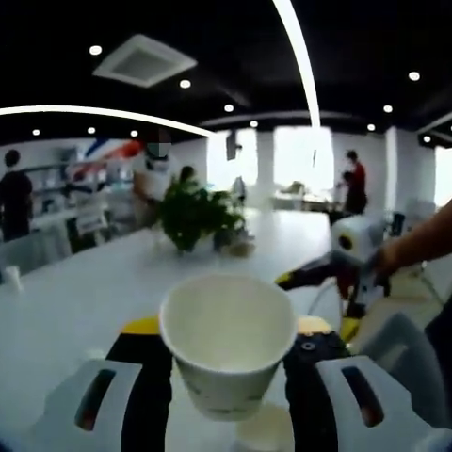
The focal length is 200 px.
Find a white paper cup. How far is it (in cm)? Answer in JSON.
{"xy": [227, 325], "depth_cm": 11.7}
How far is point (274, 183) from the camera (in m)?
5.31
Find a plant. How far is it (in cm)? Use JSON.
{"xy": [194, 212], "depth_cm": 72.7}
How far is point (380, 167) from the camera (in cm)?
370.1
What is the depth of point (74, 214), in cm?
222.1
